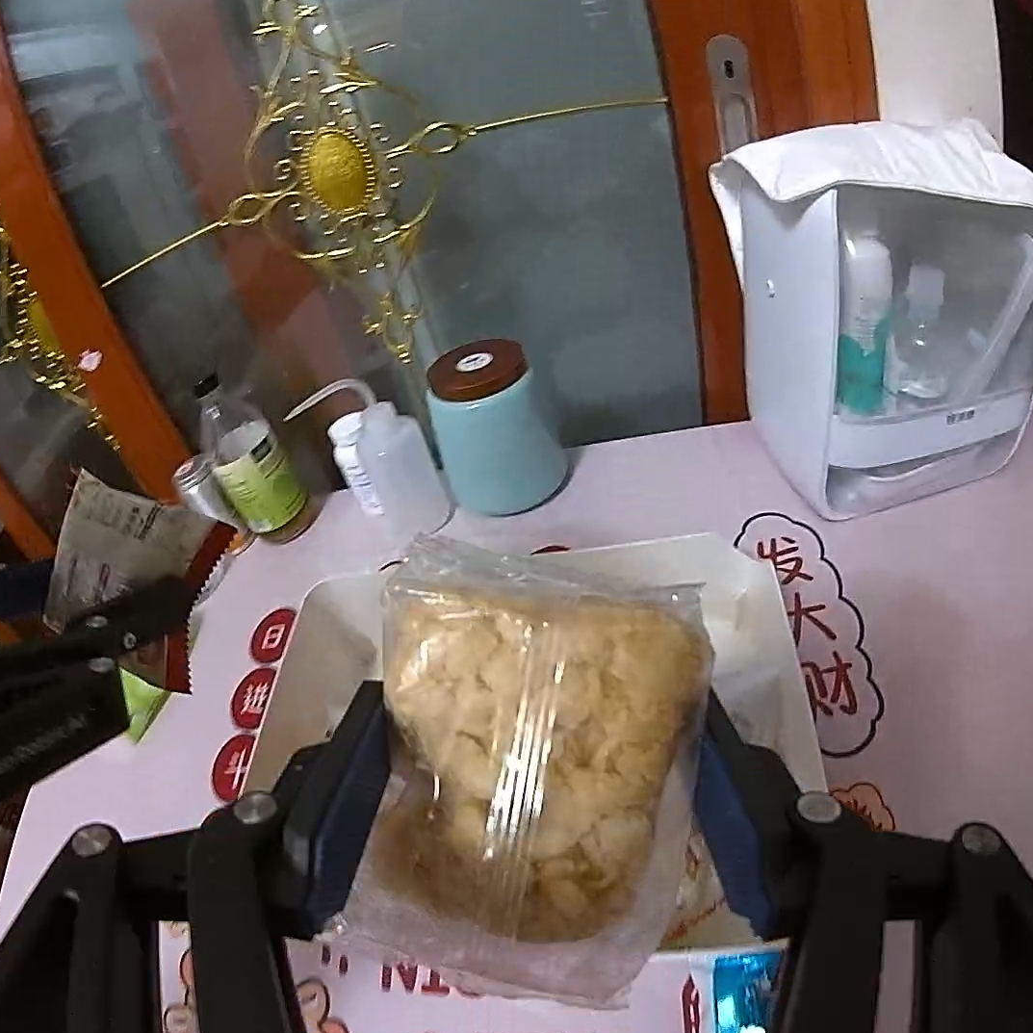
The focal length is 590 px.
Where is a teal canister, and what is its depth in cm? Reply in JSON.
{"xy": [503, 455], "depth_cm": 50.2}
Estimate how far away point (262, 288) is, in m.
0.51
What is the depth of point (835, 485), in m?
0.42
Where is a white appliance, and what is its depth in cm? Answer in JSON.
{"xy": [893, 251], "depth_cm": 31.7}
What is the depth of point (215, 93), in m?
0.36
